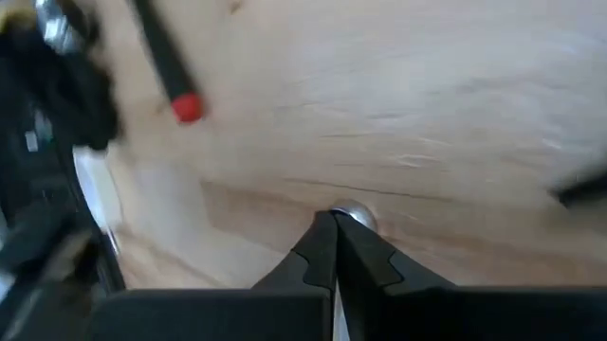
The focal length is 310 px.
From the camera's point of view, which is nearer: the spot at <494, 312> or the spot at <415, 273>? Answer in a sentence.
Between the spot at <415, 273> and the spot at <494, 312>, the nearer to the camera turns out to be the spot at <494, 312>.

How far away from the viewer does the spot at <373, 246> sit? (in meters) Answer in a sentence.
The z-distance from the camera to the spot at <373, 246> is 0.076 m.

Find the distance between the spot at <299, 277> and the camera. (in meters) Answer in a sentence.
The camera is separated from the spot at <299, 277> by 0.061 m.

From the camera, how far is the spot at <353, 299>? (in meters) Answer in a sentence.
The z-distance from the camera to the spot at <353, 299> is 0.079 m.

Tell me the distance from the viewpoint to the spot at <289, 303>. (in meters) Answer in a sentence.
The spot at <289, 303> sits 0.035 m from the camera.

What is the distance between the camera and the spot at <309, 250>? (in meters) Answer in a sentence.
Along the camera's viewing axis, the spot at <309, 250> is 0.073 m out.

